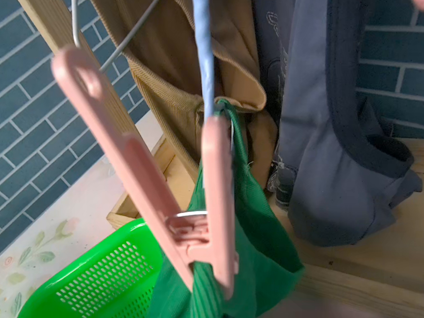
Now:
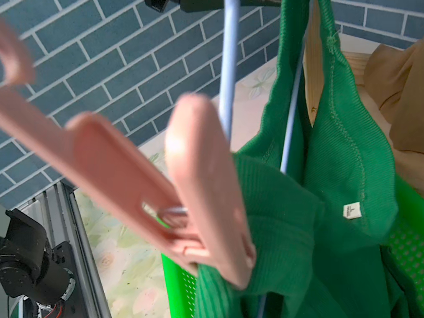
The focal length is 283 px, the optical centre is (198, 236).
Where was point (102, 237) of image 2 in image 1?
out of view
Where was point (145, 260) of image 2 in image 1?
out of view
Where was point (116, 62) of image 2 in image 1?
out of view
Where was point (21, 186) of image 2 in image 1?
out of view
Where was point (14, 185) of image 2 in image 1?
out of view
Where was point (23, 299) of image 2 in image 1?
out of view
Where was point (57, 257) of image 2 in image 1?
out of view
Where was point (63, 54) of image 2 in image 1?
out of view
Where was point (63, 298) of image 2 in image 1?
out of view
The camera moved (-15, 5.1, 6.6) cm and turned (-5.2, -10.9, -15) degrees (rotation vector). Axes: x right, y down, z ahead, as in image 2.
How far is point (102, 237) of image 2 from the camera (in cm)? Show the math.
Same point in image 1: out of view, so can't triangulate
Depth by eye ≈ 54.2 cm
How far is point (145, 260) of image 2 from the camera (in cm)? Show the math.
Same point in image 1: out of view, so can't triangulate
Depth by eye ≈ 47.6 cm
